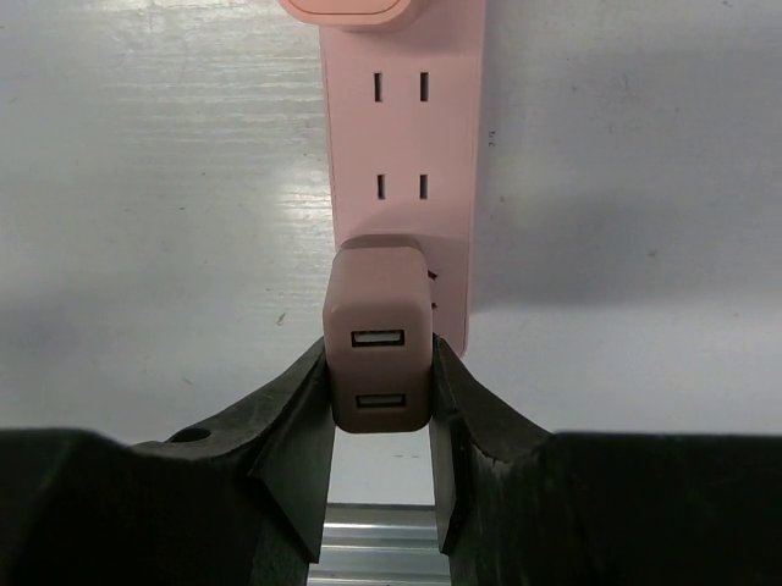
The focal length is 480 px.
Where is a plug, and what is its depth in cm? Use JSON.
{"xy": [379, 298], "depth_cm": 11.2}
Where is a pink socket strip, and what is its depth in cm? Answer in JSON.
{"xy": [403, 88], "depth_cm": 13.2}
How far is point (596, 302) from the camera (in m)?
0.187
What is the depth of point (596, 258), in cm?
17.9
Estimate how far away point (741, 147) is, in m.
0.159
